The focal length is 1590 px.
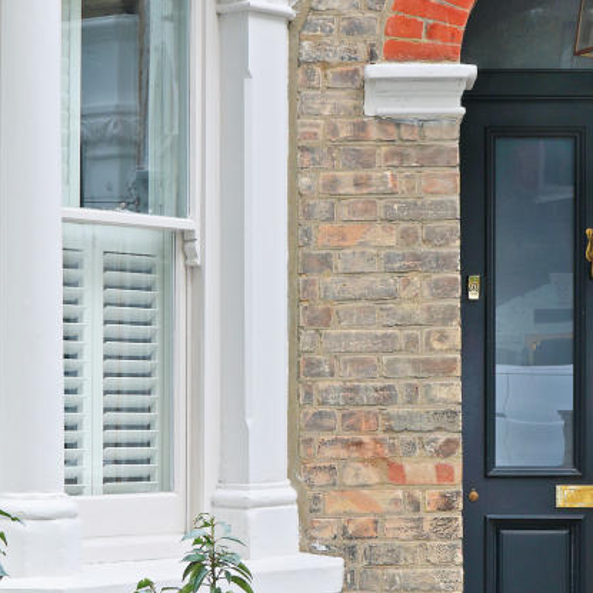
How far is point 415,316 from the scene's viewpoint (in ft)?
19.7

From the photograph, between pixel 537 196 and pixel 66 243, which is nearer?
pixel 66 243

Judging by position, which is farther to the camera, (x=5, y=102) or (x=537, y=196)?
(x=537, y=196)

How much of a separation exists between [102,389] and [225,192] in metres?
0.87

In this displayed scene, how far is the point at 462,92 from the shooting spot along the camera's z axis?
236 inches

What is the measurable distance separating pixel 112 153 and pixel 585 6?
7.19ft

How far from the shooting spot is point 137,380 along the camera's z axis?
570 centimetres

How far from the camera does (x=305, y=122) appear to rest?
604cm

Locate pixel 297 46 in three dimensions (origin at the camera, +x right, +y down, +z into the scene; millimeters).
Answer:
(5, -938, 6059)

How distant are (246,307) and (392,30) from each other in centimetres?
120

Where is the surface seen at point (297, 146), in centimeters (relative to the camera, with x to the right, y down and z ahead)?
(1, -56, 603)

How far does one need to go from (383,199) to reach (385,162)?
0.14 m

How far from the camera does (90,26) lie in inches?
220

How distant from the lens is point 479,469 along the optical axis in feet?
21.4

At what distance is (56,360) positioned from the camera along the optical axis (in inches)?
204

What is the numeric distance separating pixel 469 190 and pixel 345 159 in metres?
0.79

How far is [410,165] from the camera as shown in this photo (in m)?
6.04

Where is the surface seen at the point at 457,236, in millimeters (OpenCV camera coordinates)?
(606, -223, 5993)

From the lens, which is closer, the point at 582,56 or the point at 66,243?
the point at 66,243

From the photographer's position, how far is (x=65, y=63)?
551 centimetres

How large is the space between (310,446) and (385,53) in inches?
59.2
